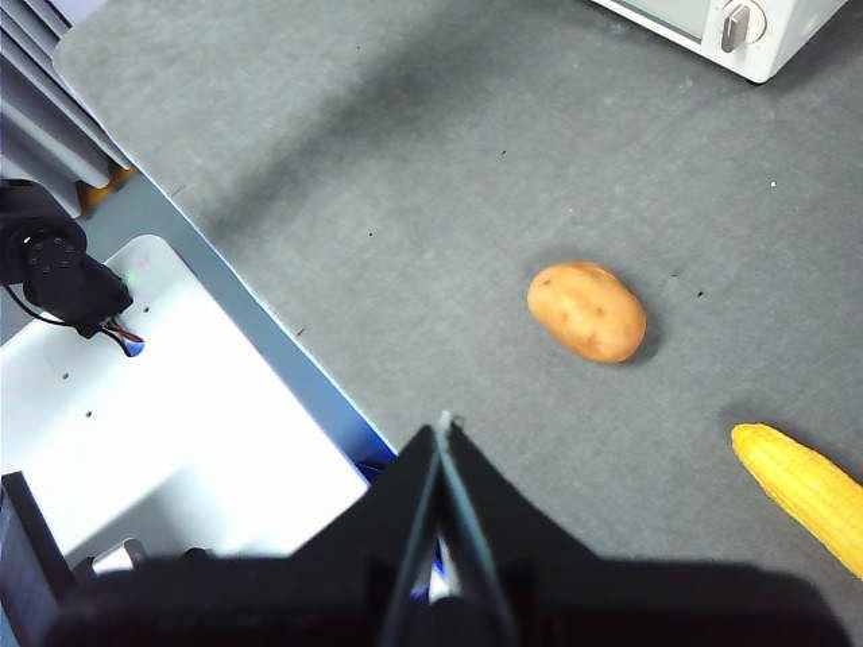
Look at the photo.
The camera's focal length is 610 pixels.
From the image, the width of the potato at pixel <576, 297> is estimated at 6.0 cm.
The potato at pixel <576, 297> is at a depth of 43.1 cm.
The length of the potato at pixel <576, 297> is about 8.7 cm.
